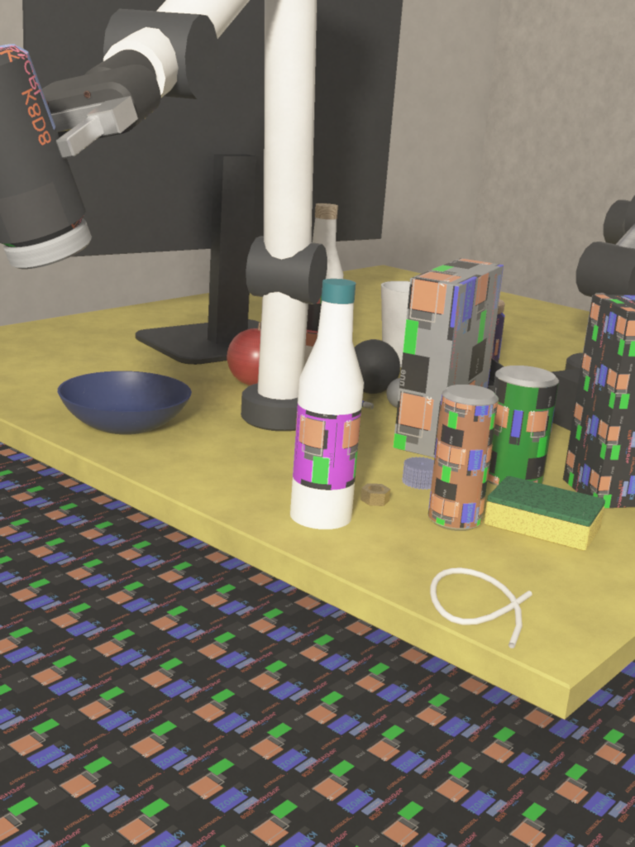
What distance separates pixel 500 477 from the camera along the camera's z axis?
3.630 ft

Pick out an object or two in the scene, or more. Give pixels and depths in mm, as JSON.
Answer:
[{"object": "gear", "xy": [417, 472], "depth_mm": 1090}, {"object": "can", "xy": [462, 456], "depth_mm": 973}]

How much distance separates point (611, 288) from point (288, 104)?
22.30 inches

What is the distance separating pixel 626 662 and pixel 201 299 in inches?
46.06

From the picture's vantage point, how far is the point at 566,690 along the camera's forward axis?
765 millimetres

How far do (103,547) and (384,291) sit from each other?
1.732 metres

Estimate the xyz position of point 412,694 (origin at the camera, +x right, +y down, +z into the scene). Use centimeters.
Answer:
(22.0, 62.4, 239.8)

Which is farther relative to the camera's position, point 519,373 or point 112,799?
point 112,799

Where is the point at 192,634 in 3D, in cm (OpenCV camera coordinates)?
(-31.0, 52.2, 257.2)

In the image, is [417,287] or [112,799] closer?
[417,287]

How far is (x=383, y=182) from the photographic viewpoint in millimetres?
1668

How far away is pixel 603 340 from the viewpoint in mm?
1057

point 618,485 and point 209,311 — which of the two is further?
point 209,311

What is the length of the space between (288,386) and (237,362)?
14.6 centimetres

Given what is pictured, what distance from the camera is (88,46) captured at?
1.311 m

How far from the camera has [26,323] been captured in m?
1.605

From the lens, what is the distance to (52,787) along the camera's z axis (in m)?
2.014

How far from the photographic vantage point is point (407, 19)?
16.510 ft
